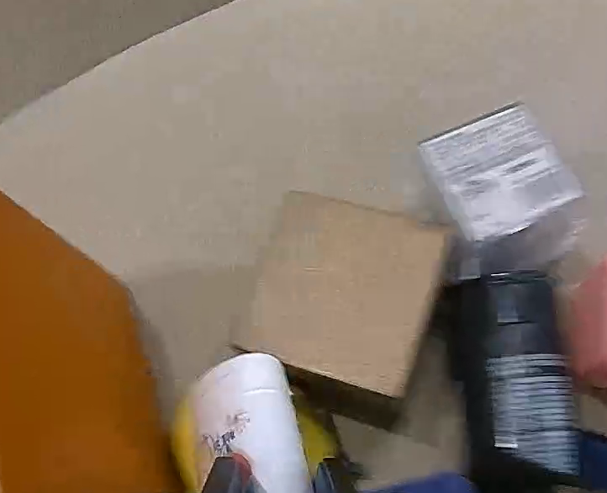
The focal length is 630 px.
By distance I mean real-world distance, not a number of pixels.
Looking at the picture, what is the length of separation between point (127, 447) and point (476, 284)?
13.6 cm

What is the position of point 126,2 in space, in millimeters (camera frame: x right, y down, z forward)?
(-113, -162, 382)

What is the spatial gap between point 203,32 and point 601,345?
0.940ft

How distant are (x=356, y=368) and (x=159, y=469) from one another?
89 millimetres

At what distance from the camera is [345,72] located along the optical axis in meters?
0.325

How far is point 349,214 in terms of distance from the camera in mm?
217

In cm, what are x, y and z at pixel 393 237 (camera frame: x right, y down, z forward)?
(3.0, -0.3, 20.7)

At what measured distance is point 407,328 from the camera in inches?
7.55

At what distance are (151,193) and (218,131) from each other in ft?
0.155

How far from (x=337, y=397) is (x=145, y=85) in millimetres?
234

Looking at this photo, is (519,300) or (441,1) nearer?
(519,300)

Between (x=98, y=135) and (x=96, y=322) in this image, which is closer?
(x=96, y=322)

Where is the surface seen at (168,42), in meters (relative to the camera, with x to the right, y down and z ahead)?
(-0.083, -0.129, 0.374)

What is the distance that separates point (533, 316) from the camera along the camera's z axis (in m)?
0.207

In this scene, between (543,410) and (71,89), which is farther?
(71,89)

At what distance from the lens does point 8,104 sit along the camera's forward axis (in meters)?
0.404

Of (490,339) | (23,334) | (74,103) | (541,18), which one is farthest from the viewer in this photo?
(74,103)

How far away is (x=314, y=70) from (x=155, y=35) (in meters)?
0.135

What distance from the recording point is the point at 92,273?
0.839 feet

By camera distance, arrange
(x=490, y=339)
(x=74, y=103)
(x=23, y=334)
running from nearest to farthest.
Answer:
(x=23, y=334)
(x=490, y=339)
(x=74, y=103)

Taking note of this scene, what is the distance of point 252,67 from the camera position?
34.4 centimetres

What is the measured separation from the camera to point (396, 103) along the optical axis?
0.305m

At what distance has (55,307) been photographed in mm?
206
